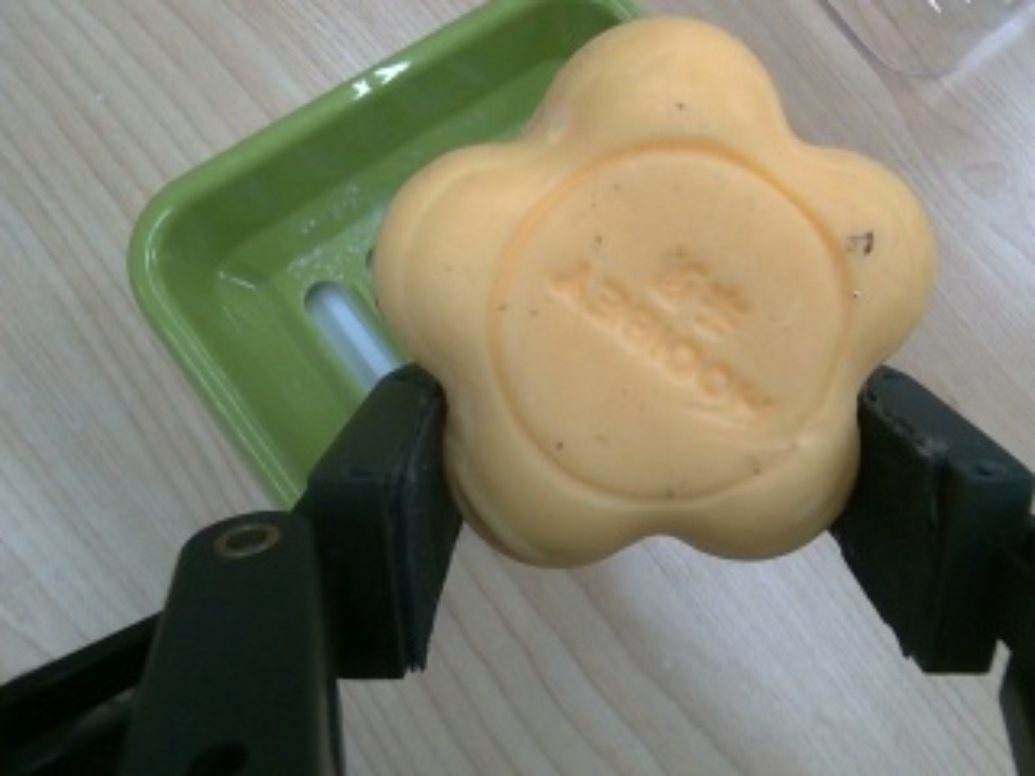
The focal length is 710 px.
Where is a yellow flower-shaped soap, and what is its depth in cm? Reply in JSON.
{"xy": [654, 266], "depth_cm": 6.6}
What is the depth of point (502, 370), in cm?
6.9
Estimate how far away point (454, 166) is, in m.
0.071
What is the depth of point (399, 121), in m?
0.161
